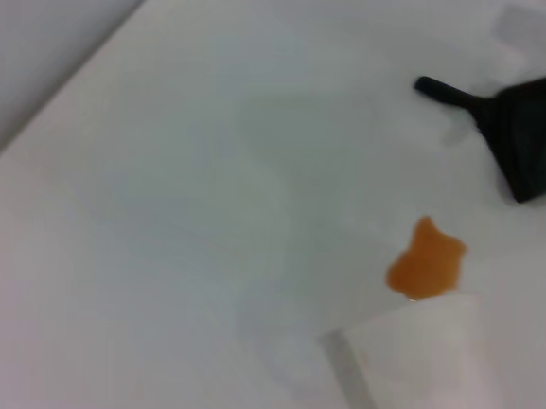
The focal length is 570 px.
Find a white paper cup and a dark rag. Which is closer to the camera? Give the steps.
White paper cup: pixel (418, 368), depth ≈ 34.0 cm
Dark rag: pixel (524, 146), depth ≈ 40.5 cm
Depths: 34.0 < 40.5
Closer to the camera: white paper cup
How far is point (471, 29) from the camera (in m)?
0.48
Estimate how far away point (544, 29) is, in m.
0.49
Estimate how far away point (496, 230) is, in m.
0.39
